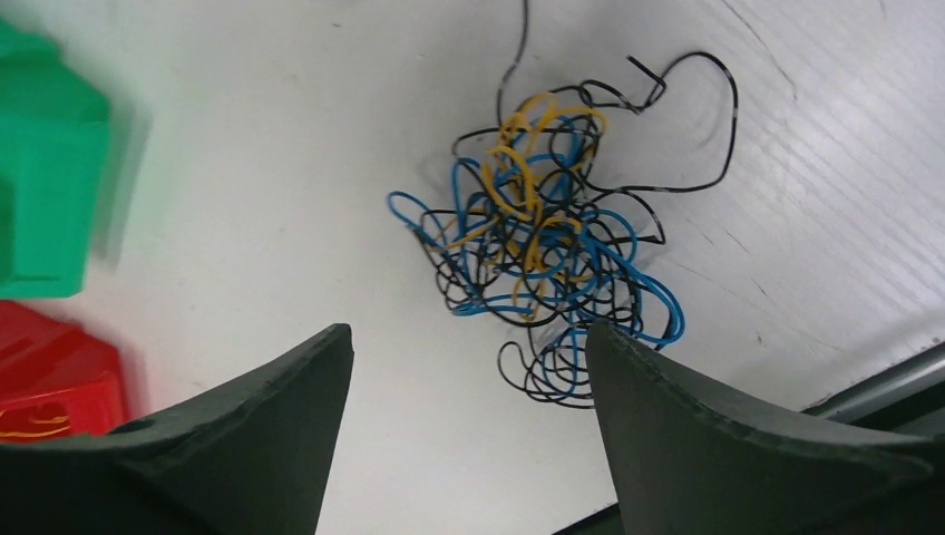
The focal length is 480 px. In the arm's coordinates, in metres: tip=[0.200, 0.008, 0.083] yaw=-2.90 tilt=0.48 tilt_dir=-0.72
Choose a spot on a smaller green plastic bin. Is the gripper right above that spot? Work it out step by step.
Smaller green plastic bin: at (54, 108)
Spot straight below the gripper: (507, 247)
Gap right in the image ≈ -0.199 m
Gap up in the image ≈ 0.050 m
Image right, in the arm's axes = (cos(yaw), sin(yaw)) = (cos(-2.90), sin(-2.90)) = (-0.971, -0.239)
Image up, in the arm's axes = (-sin(yaw), cos(yaw)) = (0.239, -0.971)
Move = gap right * image right + gap up * image up = -0.199 * (-0.971, -0.239) + 0.050 * (0.239, -0.971) = (0.205, -0.001) m
Target = tip + move = (0.200, 0.008) + (0.205, -0.001) = (0.405, 0.007) m
Distance to move = sqrt(0.205^2 + (-0.001)^2) = 0.205 m
Lined up (within 0.02 m)? 0.205 >= 0.02, so no
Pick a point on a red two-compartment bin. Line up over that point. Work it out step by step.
Red two-compartment bin: at (60, 367)
Spot straight below the gripper: (507, 247)
Gap right in the image ≈ -0.294 m
Gap up in the image ≈ -0.118 m
Image right, in the arm's axes = (cos(yaw), sin(yaw)) = (cos(-2.90), sin(-2.90)) = (-0.971, -0.239)
Image up, in the arm's axes = (-sin(yaw), cos(yaw)) = (0.239, -0.971)
Move = gap right * image right + gap up * image up = -0.294 * (-0.971, -0.239) + (-0.118) * (0.239, -0.971) = (0.257, 0.185) m
Target = tip + move = (0.200, 0.008) + (0.257, 0.185) = (0.457, 0.193) m
Distance to move = sqrt(0.257^2 + 0.185^2) = 0.317 m
Already lined up (within 0.02 m)? 0.317 >= 0.02, so no
